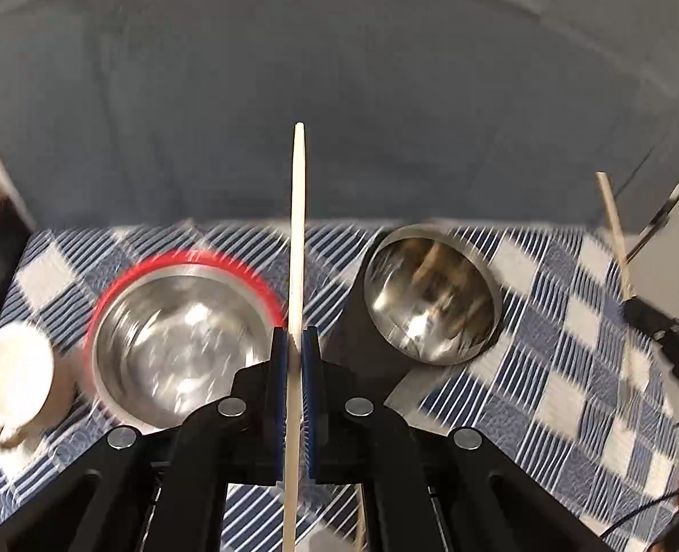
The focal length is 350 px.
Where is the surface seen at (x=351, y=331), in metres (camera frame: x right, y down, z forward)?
(0.008, 0.037, 0.235)

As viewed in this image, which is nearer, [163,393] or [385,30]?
[385,30]

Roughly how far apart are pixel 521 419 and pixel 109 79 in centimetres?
54.8

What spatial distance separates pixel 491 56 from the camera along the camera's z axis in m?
0.262

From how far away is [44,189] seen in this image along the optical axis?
304 millimetres

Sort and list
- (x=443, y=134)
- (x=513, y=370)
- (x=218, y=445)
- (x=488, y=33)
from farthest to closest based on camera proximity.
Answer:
(x=513, y=370) → (x=443, y=134) → (x=488, y=33) → (x=218, y=445)

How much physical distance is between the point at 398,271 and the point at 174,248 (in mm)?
269

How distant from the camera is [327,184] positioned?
383 millimetres

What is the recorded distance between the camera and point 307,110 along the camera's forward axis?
0.971 ft

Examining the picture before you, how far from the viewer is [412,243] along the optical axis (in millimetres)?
249

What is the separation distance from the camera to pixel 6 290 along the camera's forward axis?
0.296m

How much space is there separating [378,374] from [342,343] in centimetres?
4.6

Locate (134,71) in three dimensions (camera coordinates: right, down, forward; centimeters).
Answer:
(-17.0, -17.4, 22.5)

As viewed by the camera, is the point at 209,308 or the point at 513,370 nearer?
the point at 209,308

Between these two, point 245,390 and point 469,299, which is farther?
point 469,299

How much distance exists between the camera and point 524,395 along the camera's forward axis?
364 mm

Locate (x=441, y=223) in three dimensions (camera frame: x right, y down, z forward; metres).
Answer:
(0.143, -0.072, 0.475)

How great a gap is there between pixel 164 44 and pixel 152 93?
52mm

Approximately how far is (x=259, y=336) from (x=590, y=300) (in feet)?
1.672

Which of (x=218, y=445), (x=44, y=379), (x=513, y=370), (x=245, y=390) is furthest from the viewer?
(x=513, y=370)

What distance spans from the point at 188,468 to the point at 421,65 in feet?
1.066

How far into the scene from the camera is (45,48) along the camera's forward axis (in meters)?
0.173

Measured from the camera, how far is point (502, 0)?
0.211 metres
